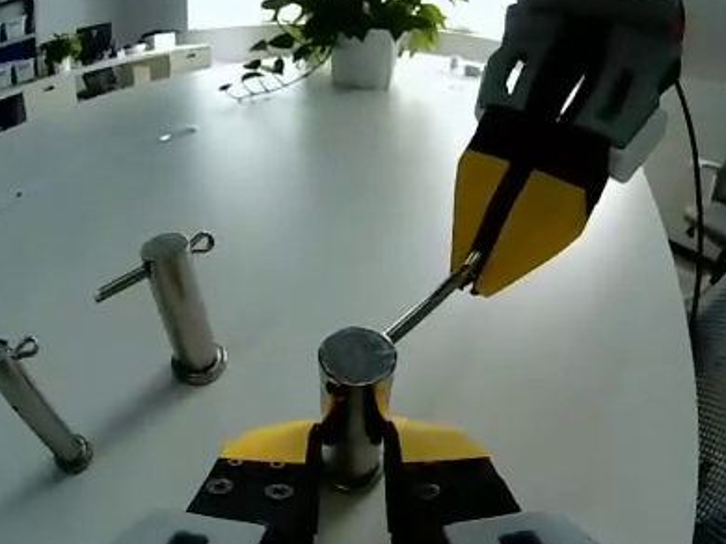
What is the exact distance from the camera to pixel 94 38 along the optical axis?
2.45 metres

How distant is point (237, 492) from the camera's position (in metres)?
0.07

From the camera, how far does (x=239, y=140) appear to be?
0.44m

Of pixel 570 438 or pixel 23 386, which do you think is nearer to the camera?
pixel 23 386

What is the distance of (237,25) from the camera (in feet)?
9.83

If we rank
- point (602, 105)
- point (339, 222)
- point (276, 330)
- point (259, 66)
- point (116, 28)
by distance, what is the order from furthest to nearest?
point (116, 28) → point (259, 66) → point (339, 222) → point (276, 330) → point (602, 105)

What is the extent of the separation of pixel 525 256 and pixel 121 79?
166.38 inches

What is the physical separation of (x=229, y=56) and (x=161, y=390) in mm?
3885

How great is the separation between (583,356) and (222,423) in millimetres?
181

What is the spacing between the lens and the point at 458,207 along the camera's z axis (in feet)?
0.45

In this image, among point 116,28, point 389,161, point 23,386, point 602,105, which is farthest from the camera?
point 116,28

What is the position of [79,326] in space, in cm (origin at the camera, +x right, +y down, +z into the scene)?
(-15.7, 3.3, 17.7)

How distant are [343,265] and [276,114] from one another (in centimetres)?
39.5

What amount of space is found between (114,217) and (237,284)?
151 mm

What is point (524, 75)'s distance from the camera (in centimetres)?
13.7

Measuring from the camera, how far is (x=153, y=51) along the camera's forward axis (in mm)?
2629

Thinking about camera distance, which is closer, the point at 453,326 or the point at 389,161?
the point at 453,326

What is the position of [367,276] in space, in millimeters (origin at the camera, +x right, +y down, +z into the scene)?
(3, 3, 234)

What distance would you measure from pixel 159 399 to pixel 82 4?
5.67m

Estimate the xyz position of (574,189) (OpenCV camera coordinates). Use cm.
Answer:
(7.0, -2.6, 11.4)

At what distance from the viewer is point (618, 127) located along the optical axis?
111 mm

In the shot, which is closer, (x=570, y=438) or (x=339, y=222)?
(x=570, y=438)

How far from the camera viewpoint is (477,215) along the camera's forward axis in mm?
133
